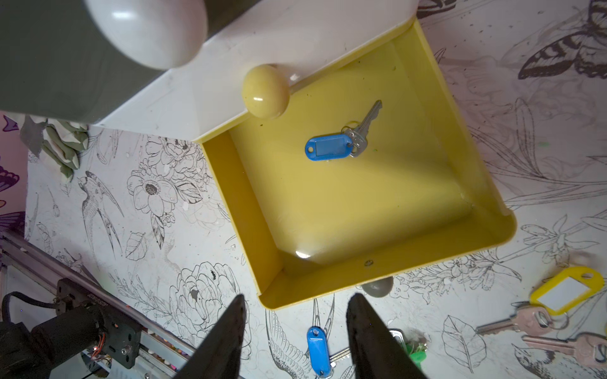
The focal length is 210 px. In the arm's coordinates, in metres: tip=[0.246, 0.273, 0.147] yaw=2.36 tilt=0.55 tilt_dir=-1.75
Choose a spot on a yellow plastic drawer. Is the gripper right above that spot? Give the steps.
Yellow plastic drawer: at (336, 224)
Going straight down, the gripper lands at: (342, 235)
Offset right in the image ~ -0.006 m
Offset up in the image ~ 0.011 m
Image right, in the arm's axes = (cos(yaw), sin(yaw)) = (cos(2.36), sin(2.36)) = (-0.710, 0.704)
Image up, in the arm's axes = (-sin(yaw), cos(yaw)) = (-0.704, -0.710)
Move = offset right * image right + offset up * image up = -0.006 * (-0.710, 0.704) + 0.011 * (-0.704, -0.710) = (-0.003, -0.012) m
Target = tip + move = (0.246, 0.273) + (-0.003, -0.012) = (0.243, 0.261) m
Length of the move = sqrt((-0.003)**2 + (-0.012)**2) = 0.012 m
Lined up (within 0.02 m)? 0.012 < 0.02, so yes
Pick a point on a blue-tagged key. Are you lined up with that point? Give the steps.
Blue-tagged key: at (334, 146)
Going straight down, the gripper lands at: (342, 235)
Offset right in the image ~ -0.007 m
Offset up in the image ~ 0.086 m
Image right, in the arm's axes = (cos(yaw), sin(yaw)) = (cos(2.36), sin(2.36)) = (-0.710, 0.704)
Image up, in the arm's axes = (-sin(yaw), cos(yaw)) = (-0.704, -0.710)
Move = offset right * image right + offset up * image up = -0.007 * (-0.710, 0.704) + 0.086 * (-0.704, -0.710) = (-0.056, -0.066) m
Target = tip + move = (0.246, 0.273) + (-0.056, -0.066) = (0.190, 0.207) m
Length of the move = sqrt((-0.056)**2 + (-0.066)**2) = 0.087 m
Lined up (within 0.02 m)? 0.087 >= 0.02, so no
